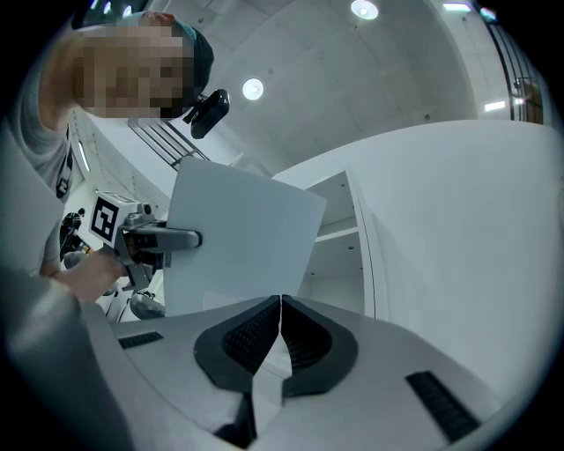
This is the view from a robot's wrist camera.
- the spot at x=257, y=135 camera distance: 3599 mm
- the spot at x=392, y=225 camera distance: 470 mm
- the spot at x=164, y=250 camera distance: 156 mm
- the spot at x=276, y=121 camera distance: 3453 mm
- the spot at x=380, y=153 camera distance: 805 mm
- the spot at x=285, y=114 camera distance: 3248 mm
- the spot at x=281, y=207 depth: 216 mm
